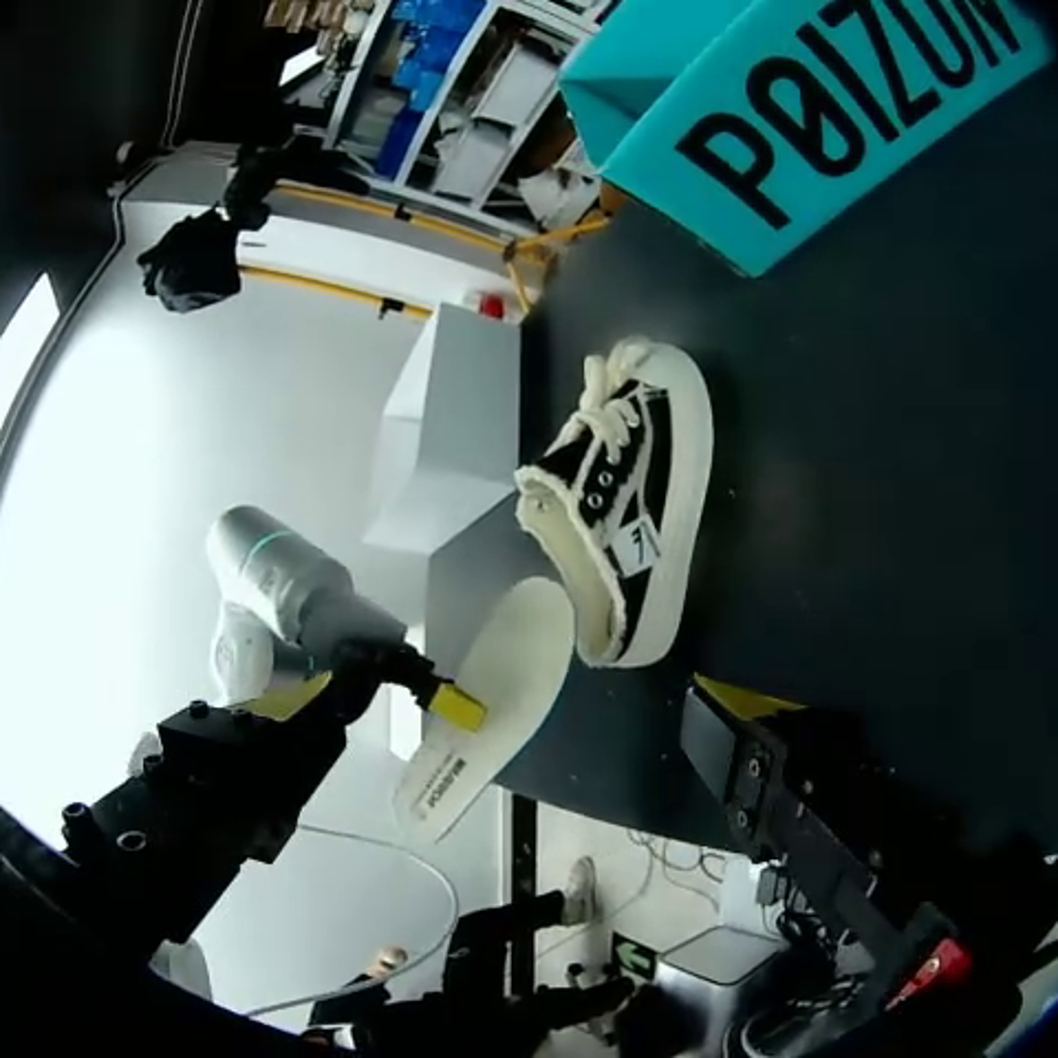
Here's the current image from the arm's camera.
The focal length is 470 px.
Depth to the shoe, please.
Answer:
~12.2 inches
Before I pick it up, is the shoe wider than 4 inches?
Answer:
yep
